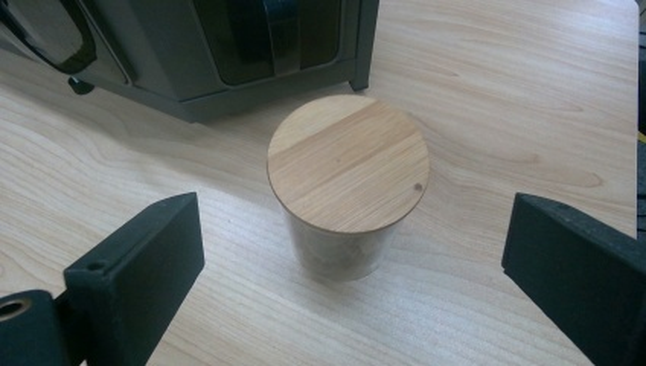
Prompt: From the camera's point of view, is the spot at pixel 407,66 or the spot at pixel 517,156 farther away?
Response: The spot at pixel 407,66.

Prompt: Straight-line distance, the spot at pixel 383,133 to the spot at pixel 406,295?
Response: 106 millimeters.

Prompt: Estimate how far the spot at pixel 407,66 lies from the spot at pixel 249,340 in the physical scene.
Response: 237 millimeters.

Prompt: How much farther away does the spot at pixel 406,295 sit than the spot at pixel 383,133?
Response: 58 millimeters.

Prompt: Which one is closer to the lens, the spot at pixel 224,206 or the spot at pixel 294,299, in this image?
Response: The spot at pixel 294,299.

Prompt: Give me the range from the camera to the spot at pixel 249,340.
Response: 182 millimeters.

